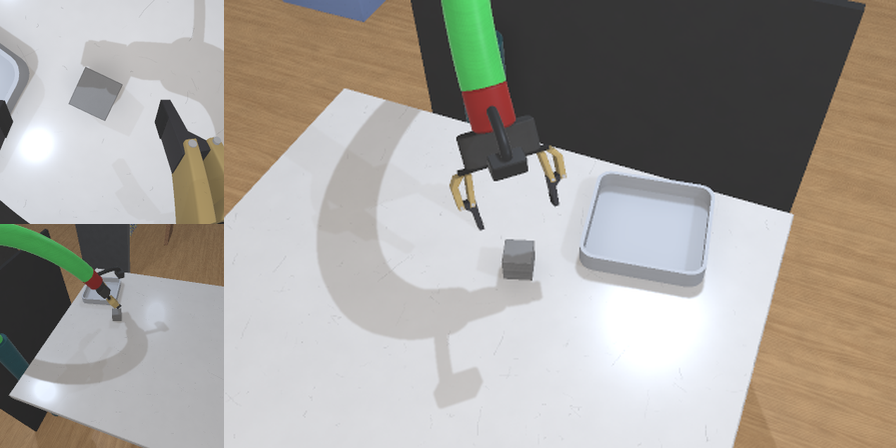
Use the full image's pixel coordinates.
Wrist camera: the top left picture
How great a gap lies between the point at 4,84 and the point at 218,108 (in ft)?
0.966

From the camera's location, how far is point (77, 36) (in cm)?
20.3

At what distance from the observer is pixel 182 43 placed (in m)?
0.211

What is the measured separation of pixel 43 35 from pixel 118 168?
0.199 m

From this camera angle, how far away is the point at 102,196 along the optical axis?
248mm

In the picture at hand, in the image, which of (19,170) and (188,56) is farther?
(19,170)

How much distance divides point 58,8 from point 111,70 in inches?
4.13

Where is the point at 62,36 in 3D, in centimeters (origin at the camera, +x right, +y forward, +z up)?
(-5.9, 20.2, 9.1)

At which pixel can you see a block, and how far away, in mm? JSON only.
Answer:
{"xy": [95, 94], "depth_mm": 177}

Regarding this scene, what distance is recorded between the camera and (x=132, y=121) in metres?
0.227

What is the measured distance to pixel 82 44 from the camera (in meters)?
0.206

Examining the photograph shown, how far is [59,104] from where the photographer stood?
0.219 metres

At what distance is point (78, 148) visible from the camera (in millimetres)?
231

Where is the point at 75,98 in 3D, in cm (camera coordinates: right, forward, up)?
(-3.6, 17.7, 1.3)

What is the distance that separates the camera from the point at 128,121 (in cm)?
22.7

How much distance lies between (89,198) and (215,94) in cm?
23.0
